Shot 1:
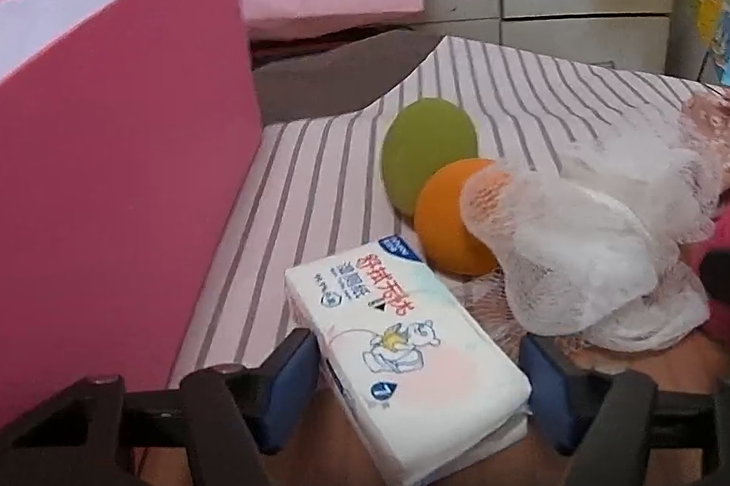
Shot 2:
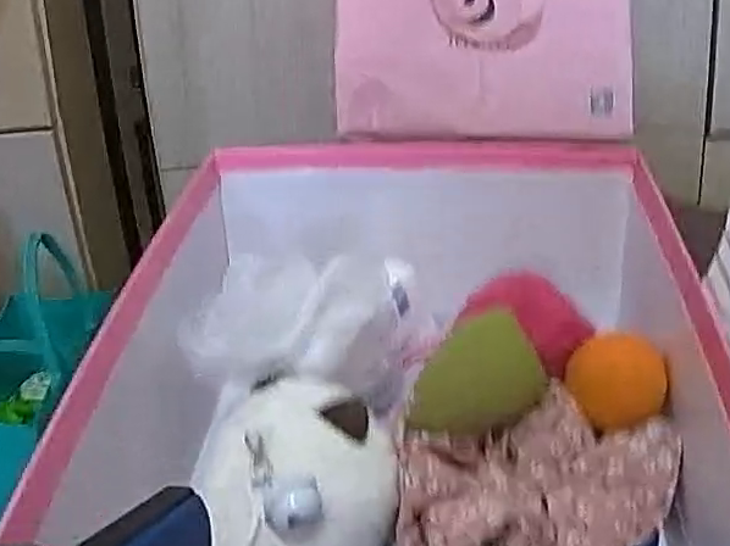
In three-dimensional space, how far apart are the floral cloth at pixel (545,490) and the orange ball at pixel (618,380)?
2 inches.

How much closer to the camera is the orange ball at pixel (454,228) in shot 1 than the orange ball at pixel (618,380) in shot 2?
6 inches.

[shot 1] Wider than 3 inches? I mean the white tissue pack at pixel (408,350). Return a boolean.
False

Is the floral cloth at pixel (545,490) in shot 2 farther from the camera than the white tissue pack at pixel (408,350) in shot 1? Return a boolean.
True

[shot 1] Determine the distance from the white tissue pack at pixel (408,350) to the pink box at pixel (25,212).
4 inches.

